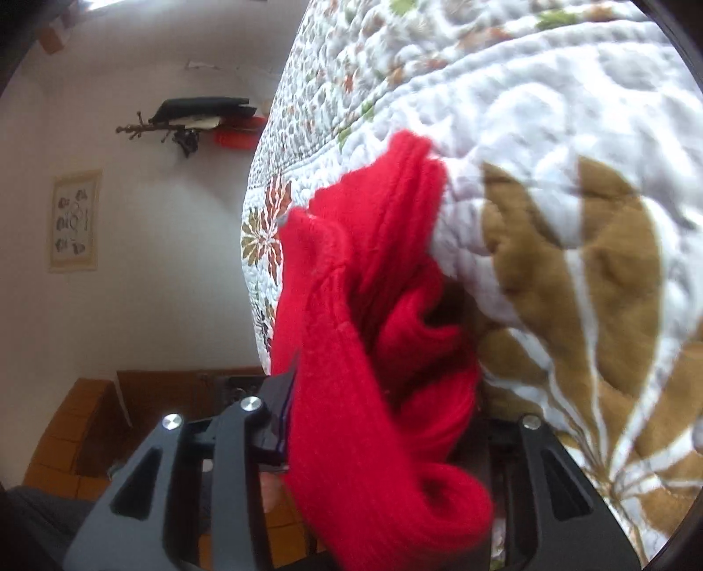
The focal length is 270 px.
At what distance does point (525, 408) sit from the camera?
0.07 meters

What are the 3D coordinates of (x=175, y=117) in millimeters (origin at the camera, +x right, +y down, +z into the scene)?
(-1299, -1243, 1349)

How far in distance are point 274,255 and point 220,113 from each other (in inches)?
72.70

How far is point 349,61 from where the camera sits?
12.4 cm

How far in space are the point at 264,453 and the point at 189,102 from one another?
2.12 metres

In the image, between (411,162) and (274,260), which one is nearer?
(411,162)

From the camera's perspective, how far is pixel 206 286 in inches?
82.78

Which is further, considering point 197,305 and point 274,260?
point 197,305

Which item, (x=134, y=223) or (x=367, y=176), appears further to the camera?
(x=134, y=223)

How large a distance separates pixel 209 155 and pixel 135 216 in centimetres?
81.7

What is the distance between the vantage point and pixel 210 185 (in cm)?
193.8

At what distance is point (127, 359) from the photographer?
164.7 centimetres

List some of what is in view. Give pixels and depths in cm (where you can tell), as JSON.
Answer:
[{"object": "quilted bedspread", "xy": [548, 185]}, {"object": "wall hook rack", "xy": [189, 123], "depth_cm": 141.2}]

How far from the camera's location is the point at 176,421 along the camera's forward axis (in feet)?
0.20

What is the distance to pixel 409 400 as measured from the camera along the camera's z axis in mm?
82

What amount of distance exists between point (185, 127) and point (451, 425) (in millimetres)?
2200

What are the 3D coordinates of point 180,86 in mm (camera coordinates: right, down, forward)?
(-1494, -1738, 1460)

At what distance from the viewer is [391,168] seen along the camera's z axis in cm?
8.9
